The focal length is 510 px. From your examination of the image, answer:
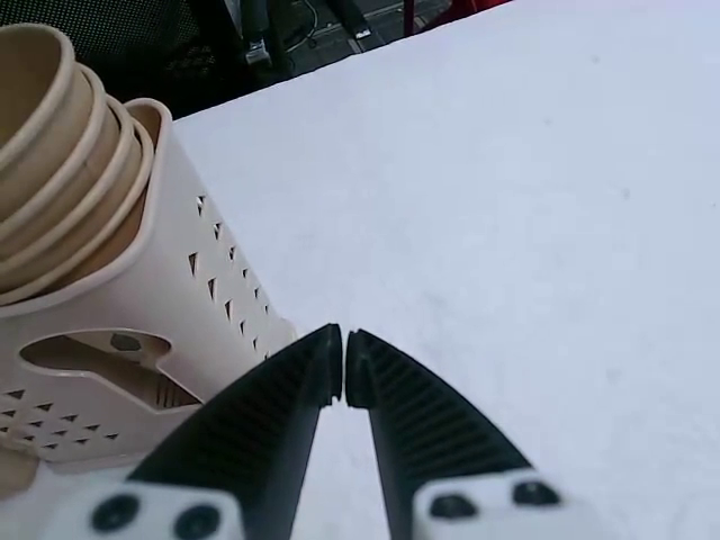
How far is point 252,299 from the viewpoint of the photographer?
22.9 cm

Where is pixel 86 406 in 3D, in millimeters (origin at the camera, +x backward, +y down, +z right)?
(-215, 60, -112)

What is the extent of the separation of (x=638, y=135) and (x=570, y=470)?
0.216 metres

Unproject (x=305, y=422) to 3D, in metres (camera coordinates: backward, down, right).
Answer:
(-0.107, 0.034, -0.010)

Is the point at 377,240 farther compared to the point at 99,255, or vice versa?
the point at 377,240

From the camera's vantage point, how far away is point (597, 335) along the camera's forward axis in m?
0.260

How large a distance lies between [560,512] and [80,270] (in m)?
0.124

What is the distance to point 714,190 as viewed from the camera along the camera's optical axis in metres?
0.294

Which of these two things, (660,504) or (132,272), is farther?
(660,504)

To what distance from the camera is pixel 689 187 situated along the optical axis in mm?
298

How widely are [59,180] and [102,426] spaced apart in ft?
0.530

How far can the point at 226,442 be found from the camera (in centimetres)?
9.2

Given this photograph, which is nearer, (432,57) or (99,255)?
(99,255)

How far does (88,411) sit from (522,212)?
0.828ft

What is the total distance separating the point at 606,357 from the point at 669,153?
146mm

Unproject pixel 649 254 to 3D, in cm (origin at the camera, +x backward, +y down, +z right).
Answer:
(-27.9, -0.4, 16.1)

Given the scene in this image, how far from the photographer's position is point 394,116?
378 millimetres

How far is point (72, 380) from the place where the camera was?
0.189 meters

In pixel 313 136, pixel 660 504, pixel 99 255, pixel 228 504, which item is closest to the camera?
pixel 228 504

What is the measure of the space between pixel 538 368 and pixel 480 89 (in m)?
0.217

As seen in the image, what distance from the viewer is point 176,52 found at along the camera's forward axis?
24.41 inches

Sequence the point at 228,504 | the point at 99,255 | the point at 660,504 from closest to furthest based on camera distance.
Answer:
the point at 228,504 < the point at 99,255 < the point at 660,504

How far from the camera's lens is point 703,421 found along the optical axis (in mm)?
231
